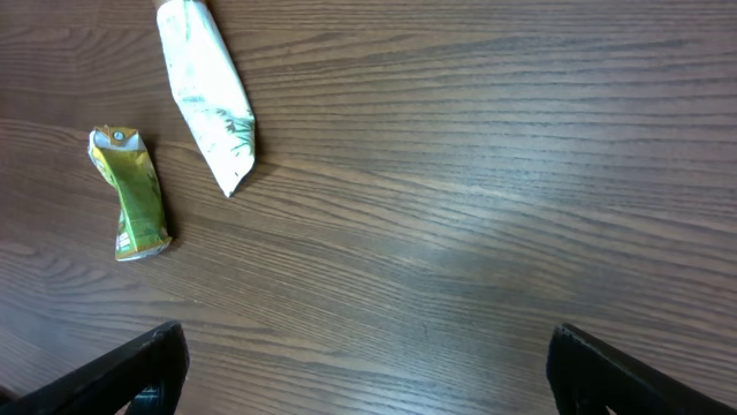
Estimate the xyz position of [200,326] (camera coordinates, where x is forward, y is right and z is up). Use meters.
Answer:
(0.390, -0.172, -0.127)

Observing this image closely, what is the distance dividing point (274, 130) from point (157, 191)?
0.150 metres

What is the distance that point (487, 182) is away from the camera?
0.294m

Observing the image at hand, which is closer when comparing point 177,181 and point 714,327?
point 714,327

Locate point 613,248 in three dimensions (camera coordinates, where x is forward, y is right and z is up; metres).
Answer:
(0.265, 0.177, -0.031)

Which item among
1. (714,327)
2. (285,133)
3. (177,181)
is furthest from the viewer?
(177,181)

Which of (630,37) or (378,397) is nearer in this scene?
(630,37)

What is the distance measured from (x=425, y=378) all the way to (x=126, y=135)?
371 mm

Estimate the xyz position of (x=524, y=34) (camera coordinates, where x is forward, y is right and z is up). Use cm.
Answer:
(28.6, 12.3, 13.2)

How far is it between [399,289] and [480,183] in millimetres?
111

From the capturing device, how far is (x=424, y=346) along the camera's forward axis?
1.016 feet

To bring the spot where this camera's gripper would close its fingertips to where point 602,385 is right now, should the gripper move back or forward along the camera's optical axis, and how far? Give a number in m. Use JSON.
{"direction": "back", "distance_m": 0.021}

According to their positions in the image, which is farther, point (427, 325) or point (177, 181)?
point (177, 181)

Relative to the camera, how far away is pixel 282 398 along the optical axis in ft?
1.165

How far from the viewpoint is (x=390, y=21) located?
32.3 centimetres

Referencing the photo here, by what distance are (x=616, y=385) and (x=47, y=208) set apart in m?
0.612

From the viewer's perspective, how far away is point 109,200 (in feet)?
1.439

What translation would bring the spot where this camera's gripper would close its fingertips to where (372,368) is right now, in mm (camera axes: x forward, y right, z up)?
(230, 7, -107)

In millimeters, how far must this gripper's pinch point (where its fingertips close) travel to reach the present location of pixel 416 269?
223

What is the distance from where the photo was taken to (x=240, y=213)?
375 millimetres

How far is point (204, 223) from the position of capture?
390mm

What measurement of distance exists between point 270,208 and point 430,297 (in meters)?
0.172

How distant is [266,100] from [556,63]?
256mm

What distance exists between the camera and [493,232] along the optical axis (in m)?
0.292

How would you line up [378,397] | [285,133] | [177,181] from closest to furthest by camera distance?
[378,397]
[285,133]
[177,181]

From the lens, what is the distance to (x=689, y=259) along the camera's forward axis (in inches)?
9.82

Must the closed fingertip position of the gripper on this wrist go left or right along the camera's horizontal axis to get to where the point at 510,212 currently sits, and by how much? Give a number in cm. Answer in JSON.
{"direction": "right", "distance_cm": 11.3}
